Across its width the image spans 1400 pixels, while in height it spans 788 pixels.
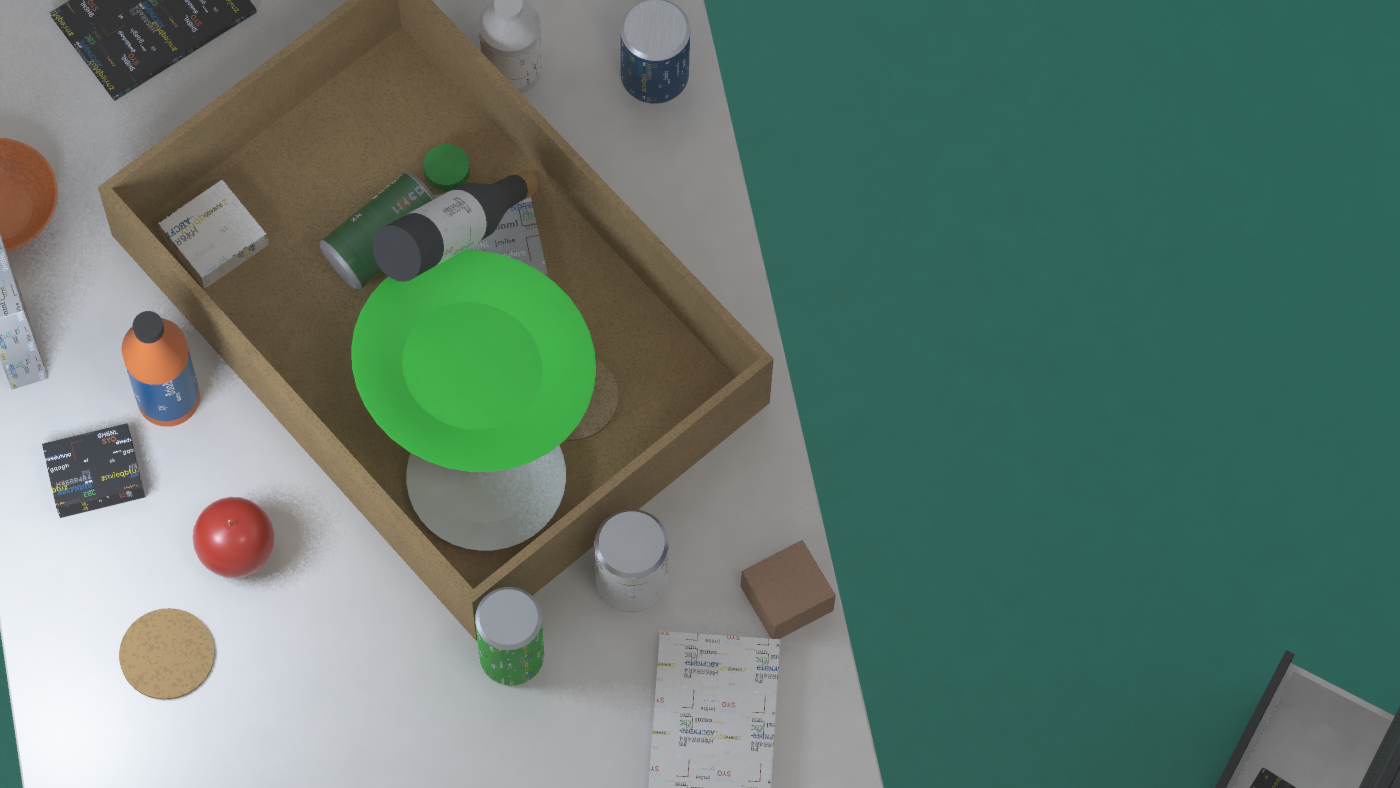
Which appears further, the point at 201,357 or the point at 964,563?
the point at 964,563

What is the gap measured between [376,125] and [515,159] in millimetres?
155

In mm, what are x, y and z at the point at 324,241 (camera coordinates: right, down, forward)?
(-392, -159, 4089)

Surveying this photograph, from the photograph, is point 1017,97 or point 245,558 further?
point 1017,97

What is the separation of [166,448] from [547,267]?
1.455 feet

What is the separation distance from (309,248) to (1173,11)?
162.9 centimetres

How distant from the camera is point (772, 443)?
13.381 ft

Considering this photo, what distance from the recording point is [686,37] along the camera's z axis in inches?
162.78

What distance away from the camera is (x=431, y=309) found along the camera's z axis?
13.192 ft

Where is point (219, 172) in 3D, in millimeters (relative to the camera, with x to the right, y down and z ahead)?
(-513, -236, 4182)

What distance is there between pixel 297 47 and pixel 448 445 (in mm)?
475

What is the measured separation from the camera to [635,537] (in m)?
3.919

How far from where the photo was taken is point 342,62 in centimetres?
421.4

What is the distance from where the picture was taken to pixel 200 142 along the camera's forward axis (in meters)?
4.113

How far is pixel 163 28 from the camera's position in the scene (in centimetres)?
423.8

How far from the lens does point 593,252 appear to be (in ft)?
13.629

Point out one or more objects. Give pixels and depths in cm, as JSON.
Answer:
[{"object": "book", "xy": [143, 34], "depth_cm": 423.5}, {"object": "bottle", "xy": [160, 370], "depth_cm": 394.6}]
